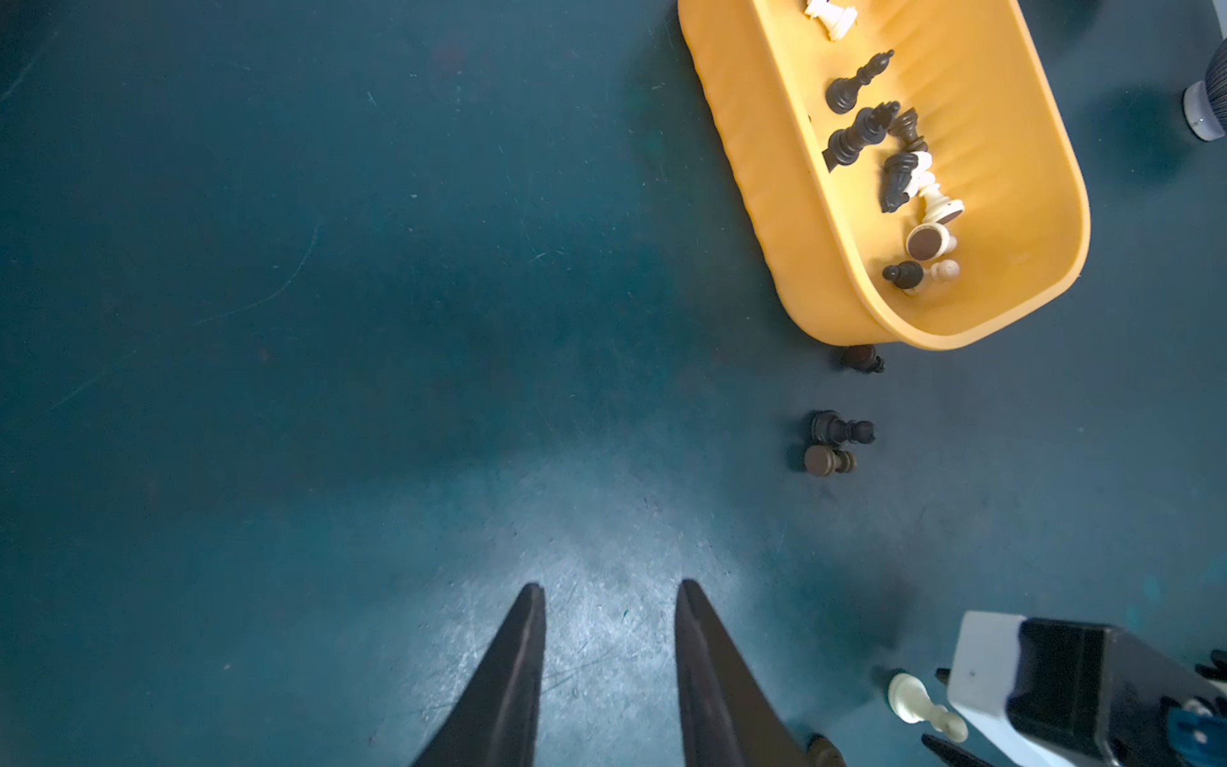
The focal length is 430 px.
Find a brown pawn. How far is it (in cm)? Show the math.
Pixel: (828, 461)
Edges: (804, 460), (855, 460)
Apparent size = 855 − 804 = 51 px
Real size ≈ 2.8 cm
Depth = focal length × real size ÷ apparent size = 430 × 2.8 ÷ 51 = 23.6 cm
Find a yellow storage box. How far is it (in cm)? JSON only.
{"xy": [965, 70], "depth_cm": 24.7}
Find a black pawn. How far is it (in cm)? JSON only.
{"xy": [841, 91], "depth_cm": 25.5}
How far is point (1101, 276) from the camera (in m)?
0.317
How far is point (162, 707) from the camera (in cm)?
15.1
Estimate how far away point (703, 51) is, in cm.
23.2
